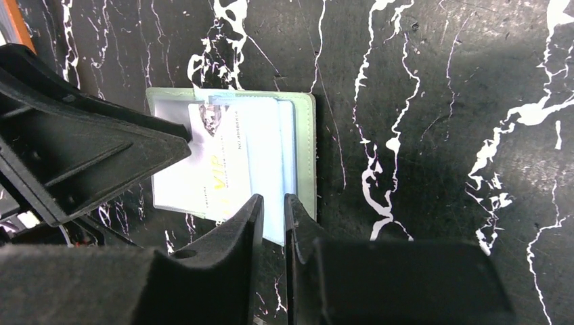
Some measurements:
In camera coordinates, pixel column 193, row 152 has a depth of 222 mm.
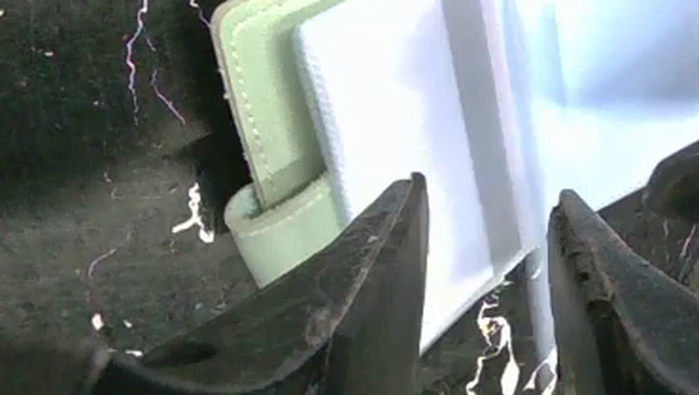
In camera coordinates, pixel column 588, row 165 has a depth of 235 mm.
